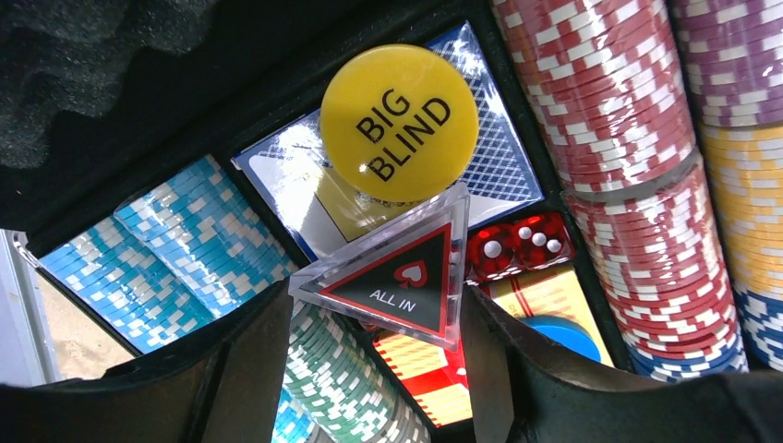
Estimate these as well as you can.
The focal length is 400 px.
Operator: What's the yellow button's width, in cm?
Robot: 4.9 cm
